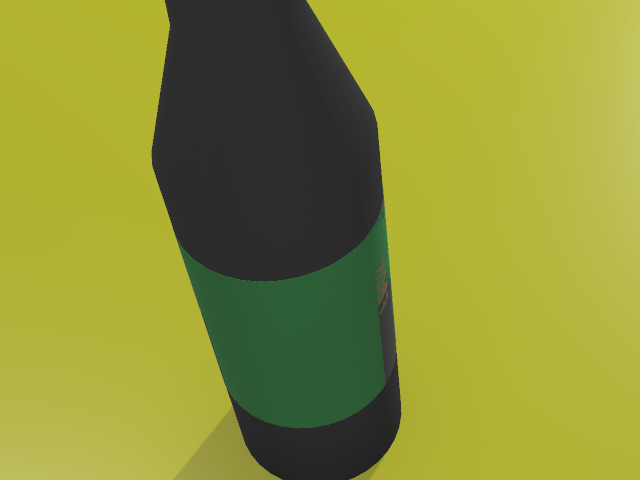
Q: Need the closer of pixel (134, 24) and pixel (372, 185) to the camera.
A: Pixel (372, 185).
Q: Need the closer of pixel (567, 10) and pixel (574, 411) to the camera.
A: Pixel (574, 411).
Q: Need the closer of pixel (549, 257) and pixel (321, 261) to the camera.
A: Pixel (321, 261).
